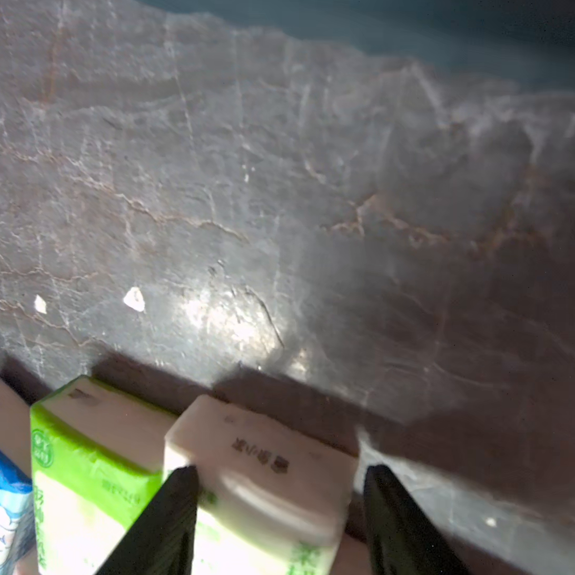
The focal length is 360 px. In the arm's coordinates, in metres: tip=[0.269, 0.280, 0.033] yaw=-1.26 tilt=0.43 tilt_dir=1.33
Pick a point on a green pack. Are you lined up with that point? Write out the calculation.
Green pack: pixel (264, 492)
Going straight down, the gripper lands at: (277, 489)
Offset right in the image ≈ -0.002 m
Offset up in the image ≈ 0.002 m
Image right, in the arm's axes = (cos(yaw), sin(yaw)) = (cos(-1.26), sin(-1.26)) = (0.306, -0.952)
Image up, in the arm's axes = (-sin(yaw), cos(yaw)) = (0.952, 0.306)
Move = offset right × image right + offset up × image up = -0.002 × (0.306, -0.952) + 0.002 × (0.952, 0.306) = (0.001, 0.003) m
Target = tip + move = (0.269, 0.280) + (0.001, 0.003) = (0.270, 0.283) m
Length of the move = √(0.001² + 0.003²) = 0.003 m
Lined up (within 0.02 m)? 0.003 < 0.02, so yes
